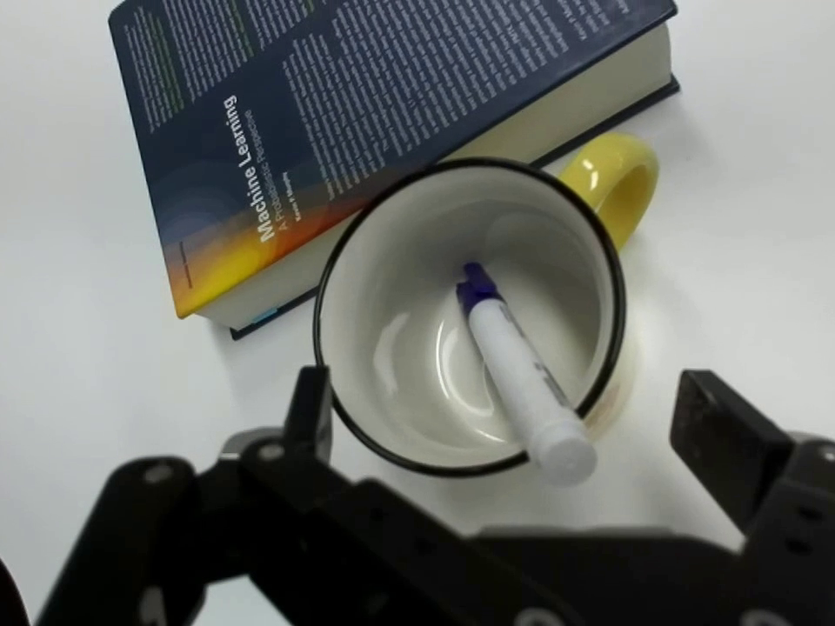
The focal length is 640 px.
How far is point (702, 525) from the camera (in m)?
0.224
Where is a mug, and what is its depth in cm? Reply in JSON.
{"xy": [477, 209], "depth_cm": 21.5}
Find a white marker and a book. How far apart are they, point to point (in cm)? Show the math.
White marker: pixel (546, 422), depth ≈ 15.1 cm
Book: pixel (303, 98), depth ≈ 29.0 cm
Offset in the image plane ≈ 14.5 cm
Depth offset = 29.0 - 15.1 = 13.9 cm
Straight-line distance = √(offset in the image plane² + depth offset²) = √(14.5² + 13.9²) = 20.1 cm
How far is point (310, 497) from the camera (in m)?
0.099
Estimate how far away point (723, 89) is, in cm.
25.1
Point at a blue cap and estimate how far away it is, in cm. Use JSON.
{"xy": [477, 289], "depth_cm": 23.6}
